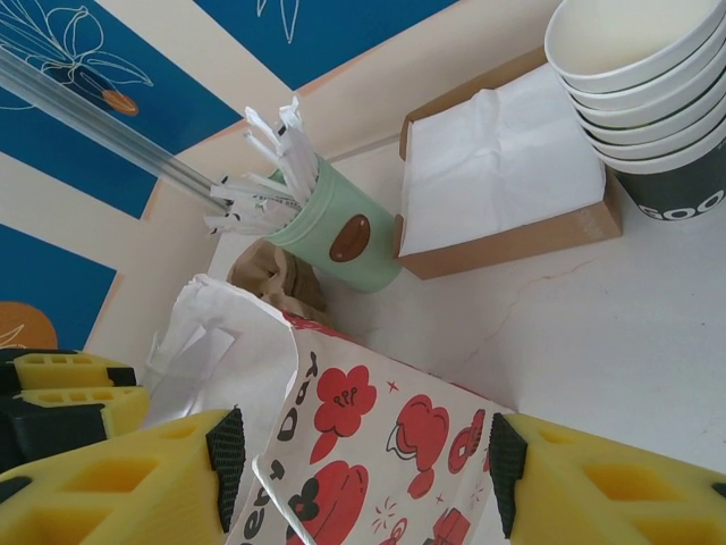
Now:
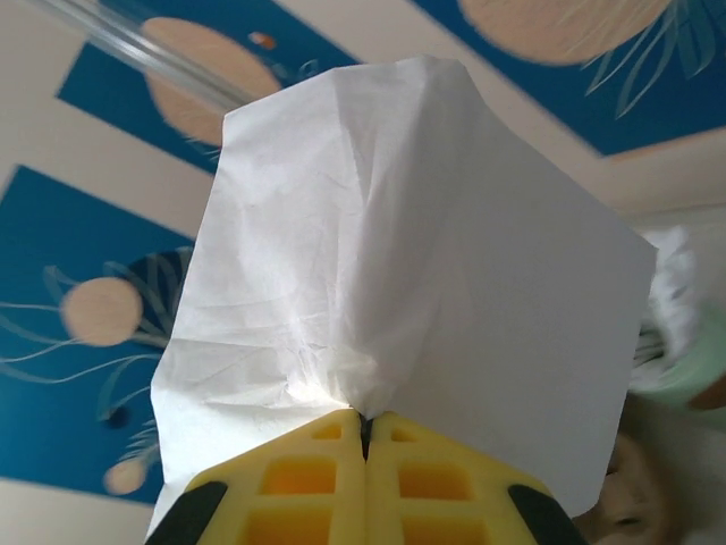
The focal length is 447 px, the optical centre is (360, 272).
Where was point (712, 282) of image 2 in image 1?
[376, 189]
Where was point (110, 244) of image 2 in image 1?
out of view
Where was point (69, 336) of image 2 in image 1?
out of view
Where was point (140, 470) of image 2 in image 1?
out of view
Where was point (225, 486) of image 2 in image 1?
on the gripper
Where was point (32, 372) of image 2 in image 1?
out of view
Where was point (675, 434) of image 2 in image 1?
[347, 306]
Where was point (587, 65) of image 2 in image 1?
out of view
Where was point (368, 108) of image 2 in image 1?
out of view
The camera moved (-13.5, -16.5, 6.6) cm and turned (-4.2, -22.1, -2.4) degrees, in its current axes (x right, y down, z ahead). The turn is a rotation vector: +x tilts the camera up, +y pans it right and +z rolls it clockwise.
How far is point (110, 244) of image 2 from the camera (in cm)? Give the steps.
Match in image 1: out of view, so can't triangulate
Estimated depth ≈ 66.5 cm
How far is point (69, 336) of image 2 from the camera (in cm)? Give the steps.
Match in image 1: out of view, so can't triangulate
Estimated depth ≈ 64.4 cm
